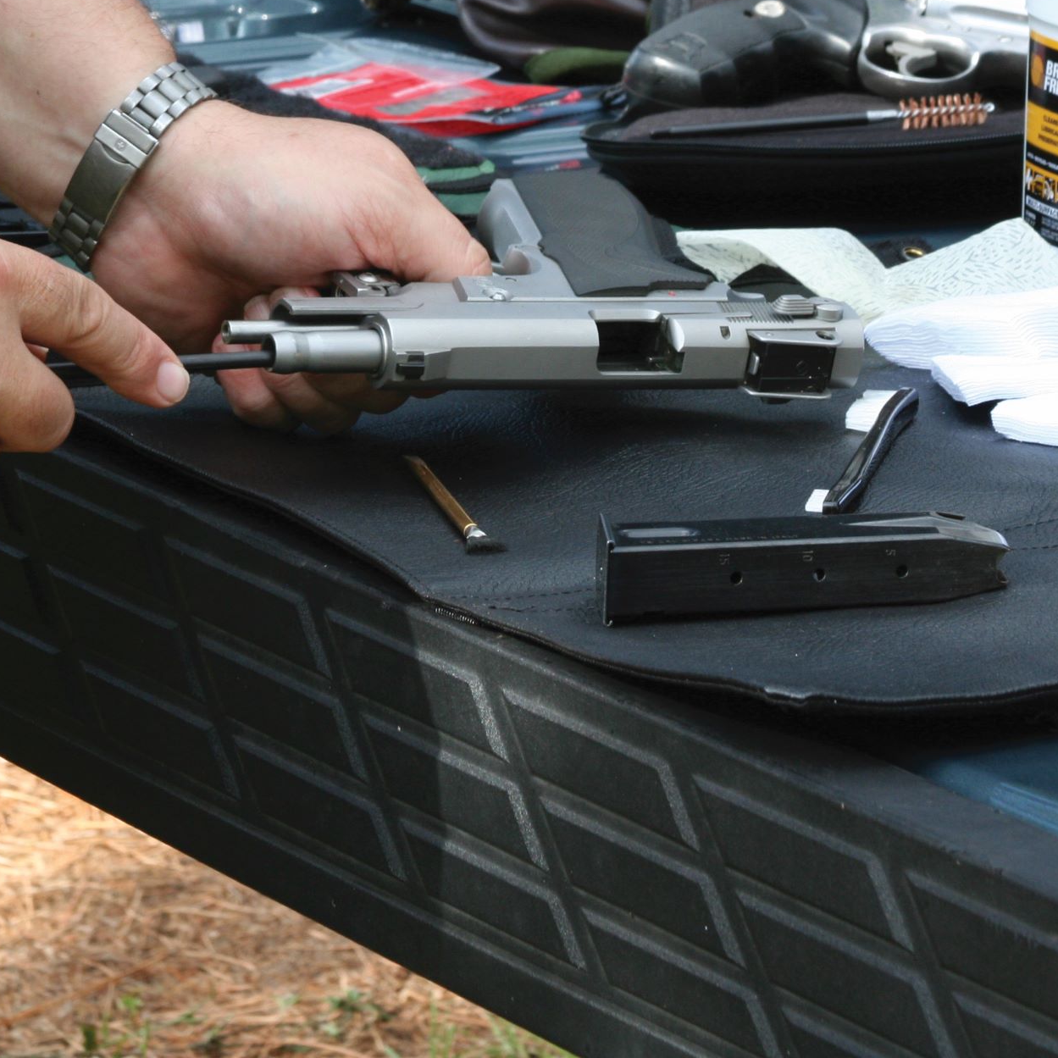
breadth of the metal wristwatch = 17 mm.
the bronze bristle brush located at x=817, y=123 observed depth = 1162 mm.
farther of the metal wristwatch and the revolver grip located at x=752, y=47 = The revolver grip.
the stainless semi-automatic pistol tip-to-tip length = 200 mm.
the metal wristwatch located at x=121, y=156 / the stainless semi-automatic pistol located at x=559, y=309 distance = 161 mm.
